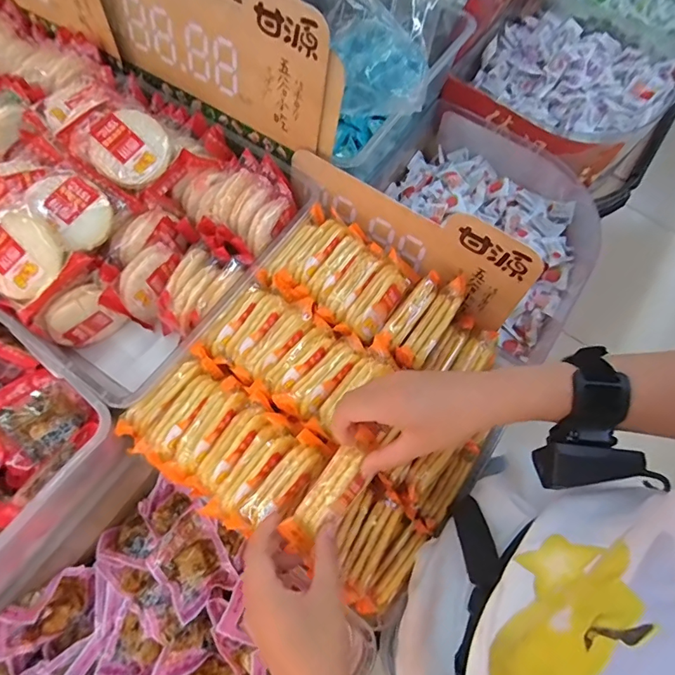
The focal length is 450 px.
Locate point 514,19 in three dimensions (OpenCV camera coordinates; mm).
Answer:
(311, -560, 799)

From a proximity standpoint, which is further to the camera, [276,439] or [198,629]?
[198,629]

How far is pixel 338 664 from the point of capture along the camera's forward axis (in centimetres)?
30.2

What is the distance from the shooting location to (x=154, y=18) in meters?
0.477

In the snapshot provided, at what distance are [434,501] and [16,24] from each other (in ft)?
2.448

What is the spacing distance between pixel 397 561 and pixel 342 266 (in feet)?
0.937

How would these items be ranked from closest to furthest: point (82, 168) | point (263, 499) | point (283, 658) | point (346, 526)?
point (283, 658) < point (263, 499) < point (346, 526) < point (82, 168)

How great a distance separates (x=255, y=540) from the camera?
0.331m

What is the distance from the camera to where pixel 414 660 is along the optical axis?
1.238 feet

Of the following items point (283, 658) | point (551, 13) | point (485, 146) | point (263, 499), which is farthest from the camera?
point (551, 13)

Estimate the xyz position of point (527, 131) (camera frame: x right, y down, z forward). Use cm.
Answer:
(27.3, -29.6, 65.4)

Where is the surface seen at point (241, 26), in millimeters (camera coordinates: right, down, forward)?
(-90, -293, 427)

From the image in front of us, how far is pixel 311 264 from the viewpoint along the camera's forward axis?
45.6 cm

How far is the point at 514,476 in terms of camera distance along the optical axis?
42.5cm

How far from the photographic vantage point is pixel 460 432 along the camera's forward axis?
1.089 feet

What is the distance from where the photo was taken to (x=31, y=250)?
1.311 ft

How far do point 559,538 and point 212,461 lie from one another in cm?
27.2

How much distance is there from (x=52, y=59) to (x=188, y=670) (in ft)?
2.130

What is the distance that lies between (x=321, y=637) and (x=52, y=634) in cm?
30.7

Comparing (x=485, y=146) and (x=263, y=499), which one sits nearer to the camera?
(x=263, y=499)

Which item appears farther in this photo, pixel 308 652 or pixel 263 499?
pixel 263 499

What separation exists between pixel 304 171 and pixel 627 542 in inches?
16.66

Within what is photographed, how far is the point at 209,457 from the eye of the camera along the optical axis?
39.4 centimetres
